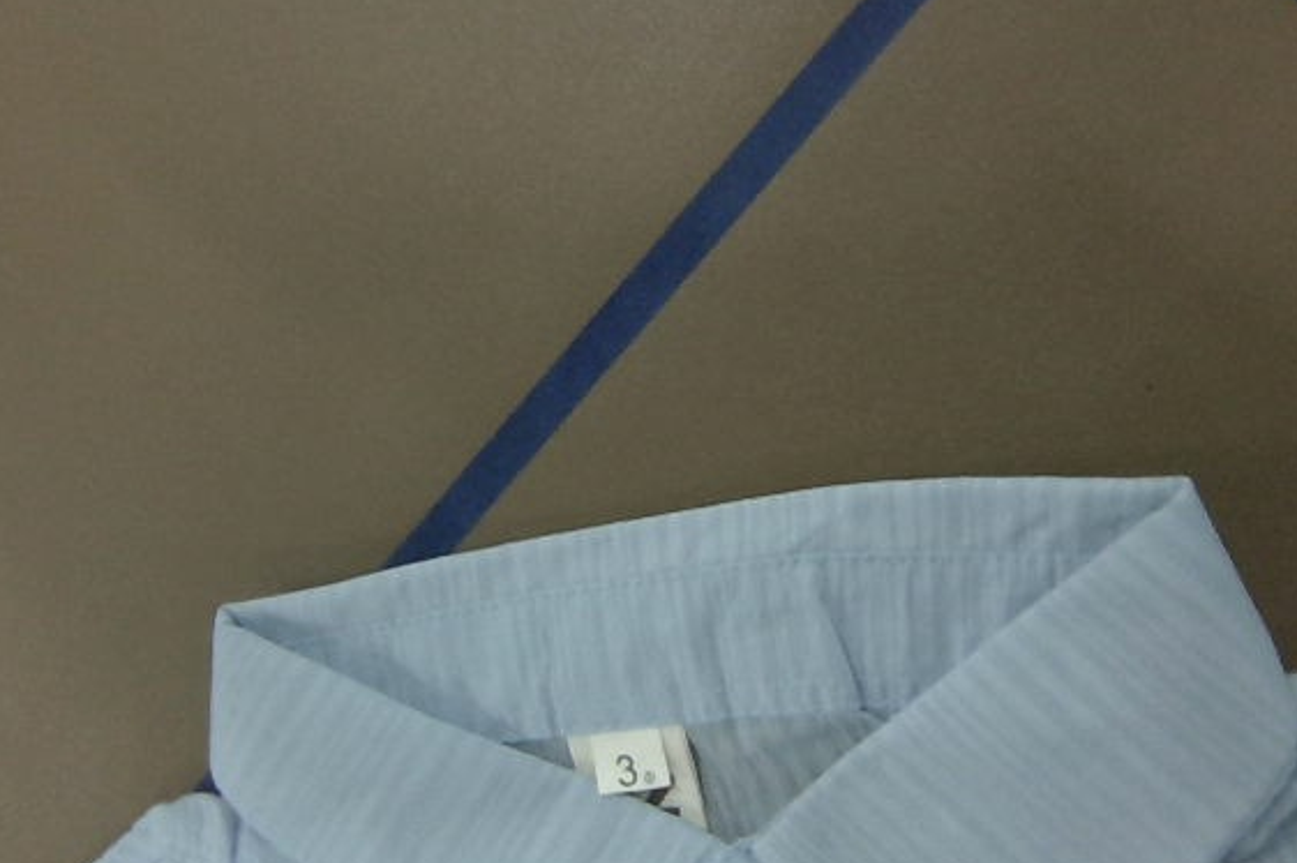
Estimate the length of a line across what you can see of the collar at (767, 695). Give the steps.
Real span ≈ 21.6 cm
Opposite edges: (213, 695), (1291, 695)
Apparent span = 1291 - 213 = 1078 px
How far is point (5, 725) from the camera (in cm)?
26.4
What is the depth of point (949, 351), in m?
0.205
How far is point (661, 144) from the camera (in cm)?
22.1
